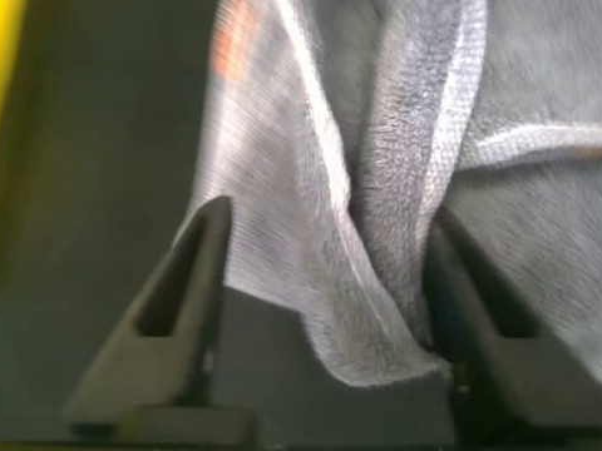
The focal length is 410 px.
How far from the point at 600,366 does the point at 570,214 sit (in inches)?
2.55

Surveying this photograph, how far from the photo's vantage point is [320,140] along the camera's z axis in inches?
6.16

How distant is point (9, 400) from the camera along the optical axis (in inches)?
6.88

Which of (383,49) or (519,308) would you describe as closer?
(519,308)

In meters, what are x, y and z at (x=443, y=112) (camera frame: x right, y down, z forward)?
(0.052, -0.042, 0.151)

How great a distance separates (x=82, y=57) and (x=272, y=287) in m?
0.125

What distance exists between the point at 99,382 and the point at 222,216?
0.063 m

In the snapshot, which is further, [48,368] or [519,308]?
[48,368]

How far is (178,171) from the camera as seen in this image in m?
0.170

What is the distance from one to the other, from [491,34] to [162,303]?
0.498 ft

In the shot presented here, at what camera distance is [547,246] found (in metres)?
0.165

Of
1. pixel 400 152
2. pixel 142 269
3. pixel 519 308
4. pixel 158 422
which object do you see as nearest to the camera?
pixel 158 422

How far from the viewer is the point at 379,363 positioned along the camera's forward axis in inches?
6.33

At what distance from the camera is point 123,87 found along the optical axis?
16.8cm

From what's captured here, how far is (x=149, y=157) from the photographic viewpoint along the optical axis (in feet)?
0.555

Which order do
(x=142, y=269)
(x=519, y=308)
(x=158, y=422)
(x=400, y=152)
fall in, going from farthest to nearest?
(x=142, y=269), (x=400, y=152), (x=519, y=308), (x=158, y=422)

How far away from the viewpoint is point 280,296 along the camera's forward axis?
17.4cm

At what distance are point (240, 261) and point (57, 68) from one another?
0.366ft

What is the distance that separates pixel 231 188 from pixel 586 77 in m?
0.148

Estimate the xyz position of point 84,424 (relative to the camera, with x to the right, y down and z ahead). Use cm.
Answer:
(-3.8, 3.5, 6.9)

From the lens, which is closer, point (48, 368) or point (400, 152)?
point (400, 152)

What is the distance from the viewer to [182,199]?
0.170 meters

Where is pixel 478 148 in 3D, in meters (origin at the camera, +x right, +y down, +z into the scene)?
(0.068, -0.030, 0.159)
